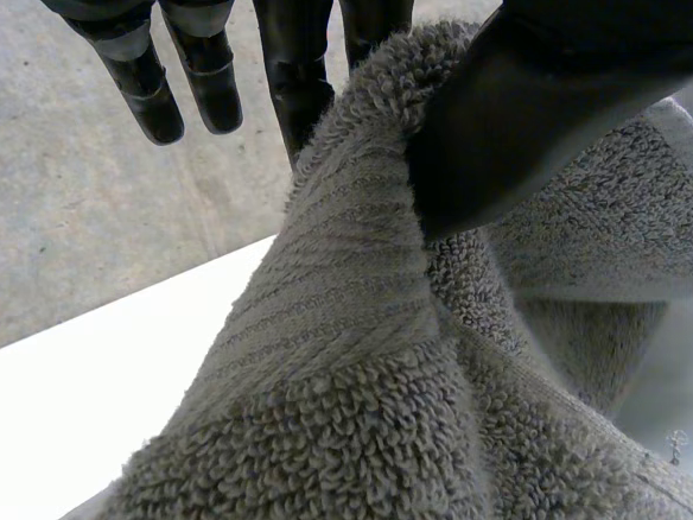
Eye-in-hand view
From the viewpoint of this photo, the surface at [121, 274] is 674 millimetres away.
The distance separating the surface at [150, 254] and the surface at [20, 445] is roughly 356 millimetres.
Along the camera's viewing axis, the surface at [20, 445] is 374 millimetres out.
